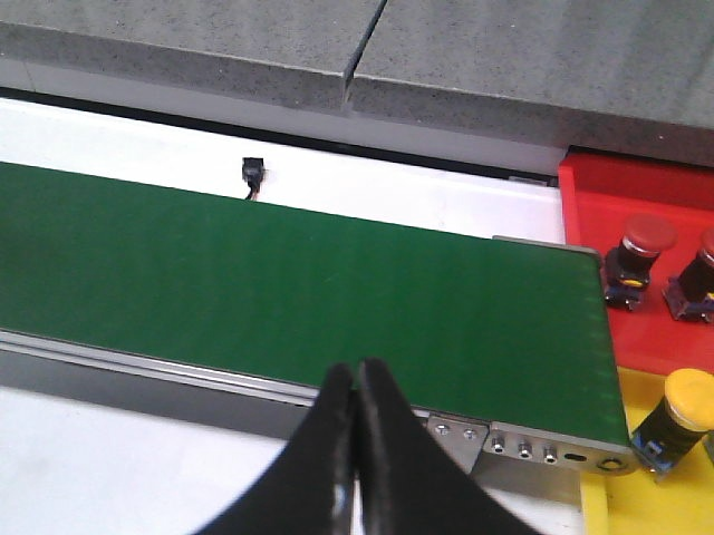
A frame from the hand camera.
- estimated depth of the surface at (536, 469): 35.6 cm.
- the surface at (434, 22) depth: 60.5 cm.
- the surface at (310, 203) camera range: 53.2 cm.
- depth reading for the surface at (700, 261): 41.1 cm.
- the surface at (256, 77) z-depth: 53.7 cm.
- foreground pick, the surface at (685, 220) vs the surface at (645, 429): The surface at (645, 429).
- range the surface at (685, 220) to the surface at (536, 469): 31.8 cm.
